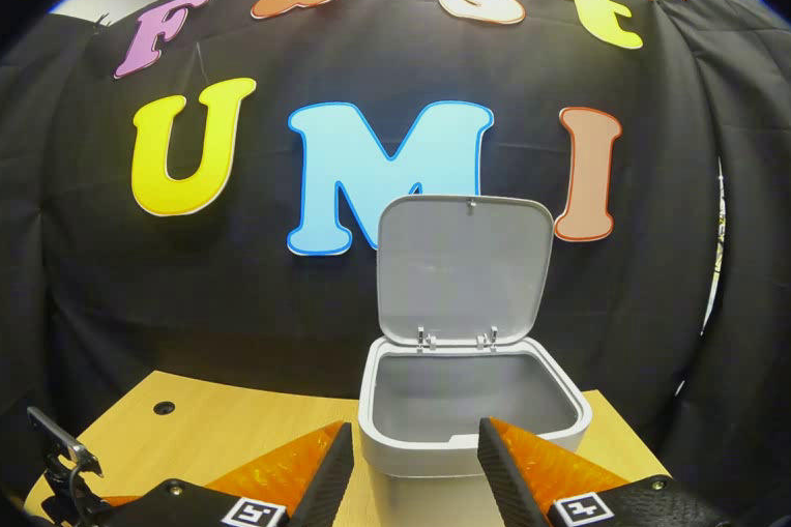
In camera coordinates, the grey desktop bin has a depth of 40.0cm.
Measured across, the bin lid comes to 18.8cm.
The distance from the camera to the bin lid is 33.8cm.
